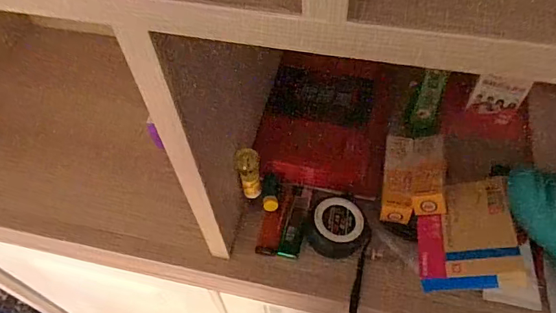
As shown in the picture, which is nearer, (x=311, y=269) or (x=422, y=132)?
(x=311, y=269)

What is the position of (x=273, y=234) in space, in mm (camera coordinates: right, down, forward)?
(-5, 82, 471)

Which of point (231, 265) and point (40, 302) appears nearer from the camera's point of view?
point (231, 265)

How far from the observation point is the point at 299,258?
0.46 meters

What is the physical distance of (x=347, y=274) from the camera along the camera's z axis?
44.6 centimetres

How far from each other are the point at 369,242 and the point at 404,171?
8.5 centimetres

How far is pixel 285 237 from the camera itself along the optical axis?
1.524 feet

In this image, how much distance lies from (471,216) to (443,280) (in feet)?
0.24

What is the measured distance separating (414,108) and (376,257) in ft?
0.59

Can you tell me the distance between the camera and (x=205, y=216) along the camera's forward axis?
0.38 meters

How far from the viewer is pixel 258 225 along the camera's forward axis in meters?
0.48

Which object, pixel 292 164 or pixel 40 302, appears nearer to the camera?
pixel 292 164

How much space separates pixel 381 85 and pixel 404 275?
0.22m

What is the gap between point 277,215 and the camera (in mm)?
477

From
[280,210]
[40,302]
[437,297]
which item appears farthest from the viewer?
[40,302]

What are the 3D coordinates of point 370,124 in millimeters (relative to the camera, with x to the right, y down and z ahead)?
(110, -38, 529)

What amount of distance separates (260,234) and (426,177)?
0.606 ft

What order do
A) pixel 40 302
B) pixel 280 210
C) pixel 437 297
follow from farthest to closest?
1. pixel 40 302
2. pixel 280 210
3. pixel 437 297

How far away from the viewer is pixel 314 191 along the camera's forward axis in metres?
0.50

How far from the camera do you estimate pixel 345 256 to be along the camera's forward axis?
17.92 inches

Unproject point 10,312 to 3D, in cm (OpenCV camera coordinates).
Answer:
(-84.3, 48.8, 140.5)

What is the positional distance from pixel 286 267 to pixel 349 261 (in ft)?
0.21

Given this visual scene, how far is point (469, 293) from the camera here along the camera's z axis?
428 mm
